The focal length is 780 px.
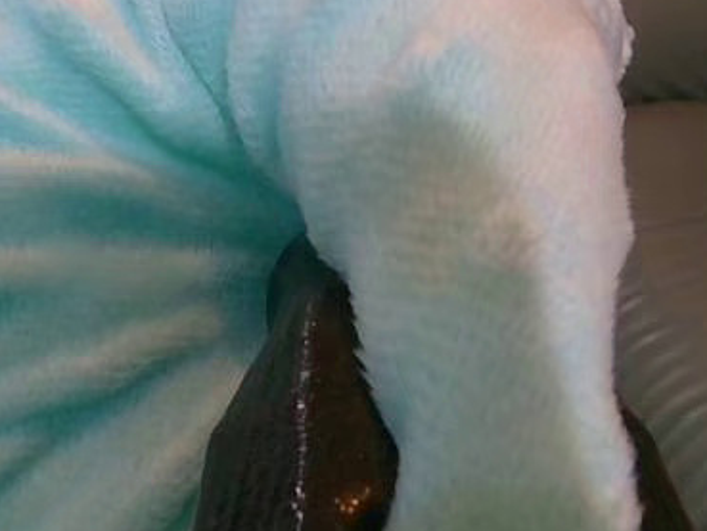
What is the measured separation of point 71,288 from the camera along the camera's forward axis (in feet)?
0.317

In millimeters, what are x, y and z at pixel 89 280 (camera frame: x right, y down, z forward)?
(-33, 2, 98)

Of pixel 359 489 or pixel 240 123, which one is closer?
pixel 359 489

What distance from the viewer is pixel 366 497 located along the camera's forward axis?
6.0cm

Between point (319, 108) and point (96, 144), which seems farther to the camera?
point (96, 144)

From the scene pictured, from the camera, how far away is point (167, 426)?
3.78 inches

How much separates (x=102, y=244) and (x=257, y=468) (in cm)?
4.8

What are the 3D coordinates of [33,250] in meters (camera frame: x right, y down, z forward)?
(-0.039, -0.002, 0.095)

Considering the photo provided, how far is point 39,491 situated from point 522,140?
0.215 ft

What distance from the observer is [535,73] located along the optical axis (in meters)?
0.066

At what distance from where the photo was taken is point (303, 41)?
0.260 feet

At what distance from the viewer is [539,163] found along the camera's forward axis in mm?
62

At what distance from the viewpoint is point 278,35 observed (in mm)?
85

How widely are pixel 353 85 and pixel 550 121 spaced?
18 millimetres

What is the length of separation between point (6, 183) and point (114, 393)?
2.9cm

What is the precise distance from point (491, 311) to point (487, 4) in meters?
0.030

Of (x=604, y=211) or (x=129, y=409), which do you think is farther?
(x=129, y=409)

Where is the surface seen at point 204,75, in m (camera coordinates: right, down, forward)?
(-0.019, -0.024, 0.098)

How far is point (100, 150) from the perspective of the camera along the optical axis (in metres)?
0.100

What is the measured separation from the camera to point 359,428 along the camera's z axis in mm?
63

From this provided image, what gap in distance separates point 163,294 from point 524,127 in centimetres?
5.7
